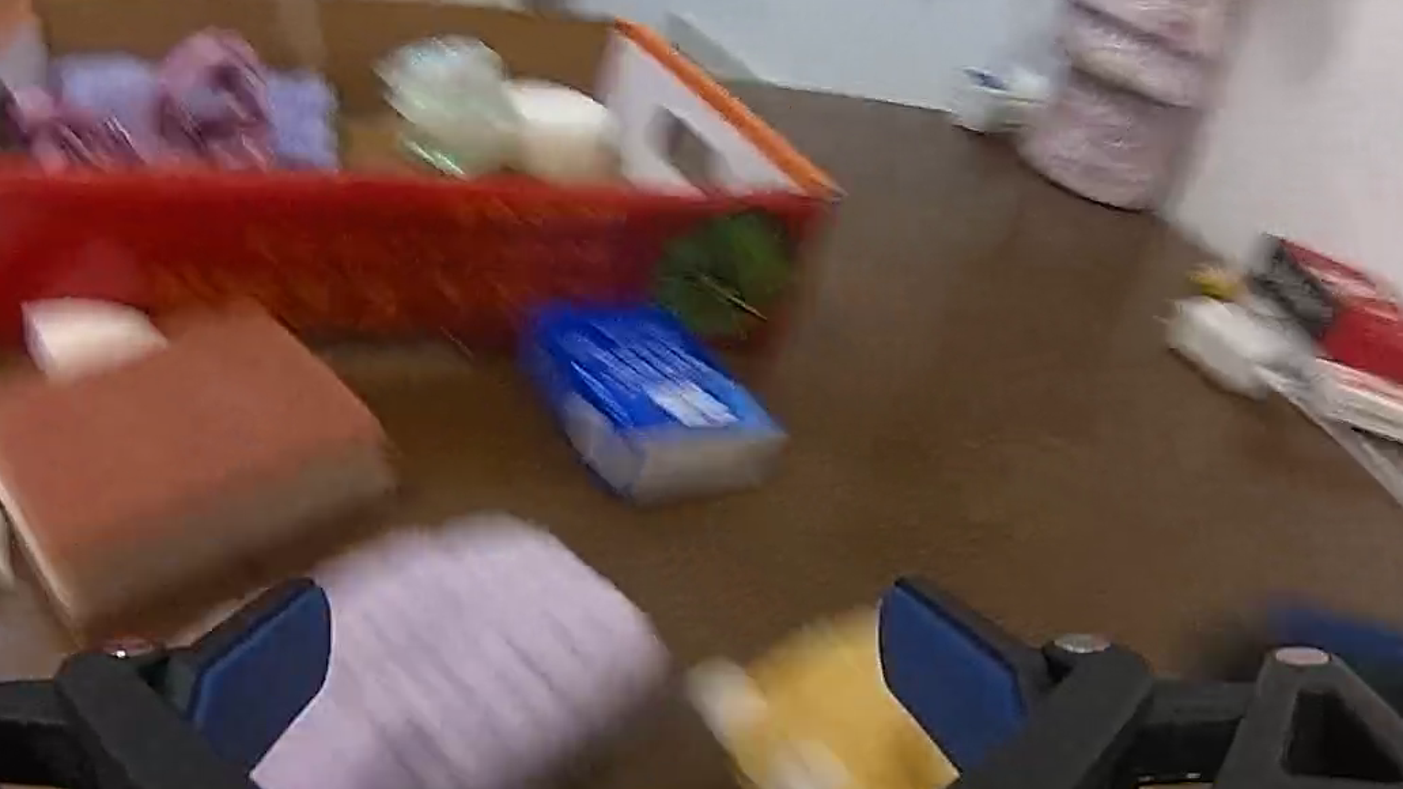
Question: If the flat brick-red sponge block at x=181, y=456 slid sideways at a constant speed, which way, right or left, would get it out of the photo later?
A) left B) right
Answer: B)

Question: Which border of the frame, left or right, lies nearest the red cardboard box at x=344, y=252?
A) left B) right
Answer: A)

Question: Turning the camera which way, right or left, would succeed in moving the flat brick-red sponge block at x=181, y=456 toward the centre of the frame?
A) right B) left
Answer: B)

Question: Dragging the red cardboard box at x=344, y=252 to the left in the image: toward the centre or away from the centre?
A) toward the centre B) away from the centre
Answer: B)

